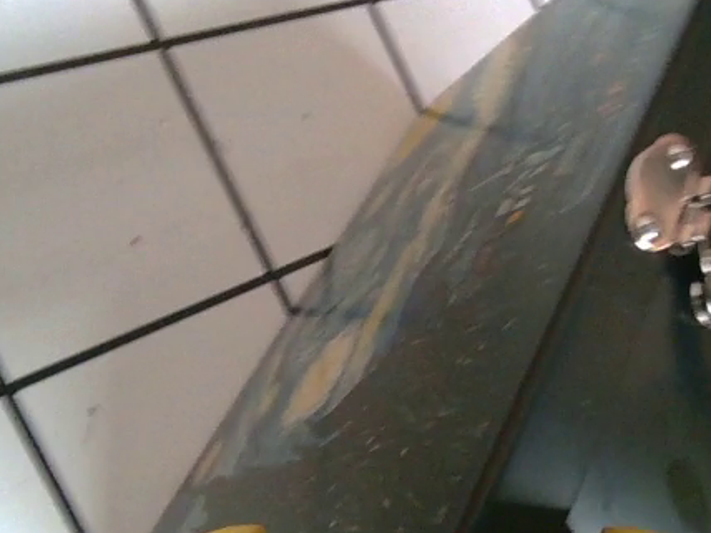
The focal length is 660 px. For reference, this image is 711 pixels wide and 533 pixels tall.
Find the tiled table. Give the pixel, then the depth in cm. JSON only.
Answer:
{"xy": [60, 168], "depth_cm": 24.7}

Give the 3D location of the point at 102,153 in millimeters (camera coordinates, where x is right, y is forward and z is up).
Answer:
(-92, 253, 41)

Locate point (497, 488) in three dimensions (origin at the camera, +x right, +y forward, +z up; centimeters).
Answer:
(2.0, 9.1, -3.2)

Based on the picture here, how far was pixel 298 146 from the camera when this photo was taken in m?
0.28

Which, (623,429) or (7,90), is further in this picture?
(7,90)

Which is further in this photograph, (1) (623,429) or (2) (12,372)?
(2) (12,372)

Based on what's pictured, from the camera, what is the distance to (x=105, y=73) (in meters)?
0.26

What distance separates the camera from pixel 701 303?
0.12 meters

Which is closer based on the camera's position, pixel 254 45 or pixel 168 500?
pixel 168 500

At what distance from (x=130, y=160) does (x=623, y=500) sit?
21.4 centimetres

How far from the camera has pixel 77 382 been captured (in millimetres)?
231

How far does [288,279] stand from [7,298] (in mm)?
97

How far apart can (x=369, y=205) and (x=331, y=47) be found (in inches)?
3.06

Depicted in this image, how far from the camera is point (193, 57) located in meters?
0.28

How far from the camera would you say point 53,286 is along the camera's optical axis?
0.776 ft

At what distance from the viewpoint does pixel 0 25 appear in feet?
0.82

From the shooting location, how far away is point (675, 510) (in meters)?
0.11

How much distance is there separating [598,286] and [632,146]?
0.03 metres
